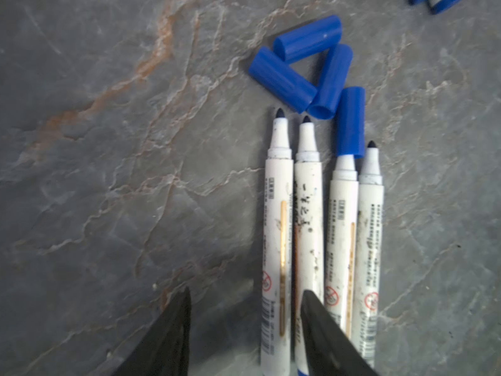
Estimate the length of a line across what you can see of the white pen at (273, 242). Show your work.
Physical size ≈ 1.3 cm
Edges: (263, 242), (291, 242)
Size in the image = 291 - 263 = 28 px
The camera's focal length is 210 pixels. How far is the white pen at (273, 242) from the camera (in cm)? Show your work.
Depth = focal length * physical size / size in the image = 210 * 1.3 / 28 = 9.8 cm
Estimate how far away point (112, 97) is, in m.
0.10
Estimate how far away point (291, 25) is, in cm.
11.6
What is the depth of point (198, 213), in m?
0.10
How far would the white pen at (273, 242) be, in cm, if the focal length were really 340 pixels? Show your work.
Depth = focal length * physical size / size in the image = 340 * 1.3 / 28 = 15.8 cm
